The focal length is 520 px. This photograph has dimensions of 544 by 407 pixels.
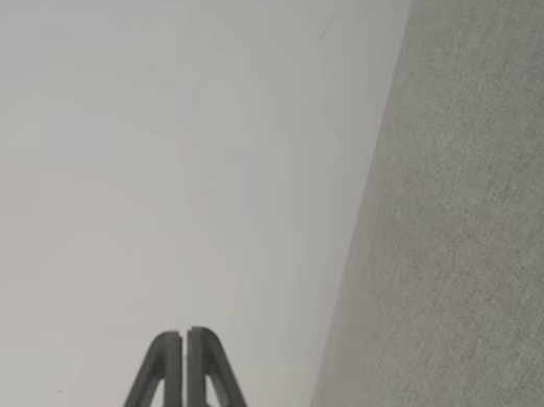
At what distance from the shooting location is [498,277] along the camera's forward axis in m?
0.255

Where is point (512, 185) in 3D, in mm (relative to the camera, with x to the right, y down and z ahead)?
(103, -7, 251)

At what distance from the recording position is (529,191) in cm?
23.8

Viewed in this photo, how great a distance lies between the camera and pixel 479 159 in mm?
277

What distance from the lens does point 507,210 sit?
25.2 cm

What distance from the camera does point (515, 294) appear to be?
24.2 cm

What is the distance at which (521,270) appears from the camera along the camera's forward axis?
0.240 m

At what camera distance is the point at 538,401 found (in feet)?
0.729

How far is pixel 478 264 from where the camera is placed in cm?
27.0

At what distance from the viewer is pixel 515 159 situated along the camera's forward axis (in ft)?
0.819
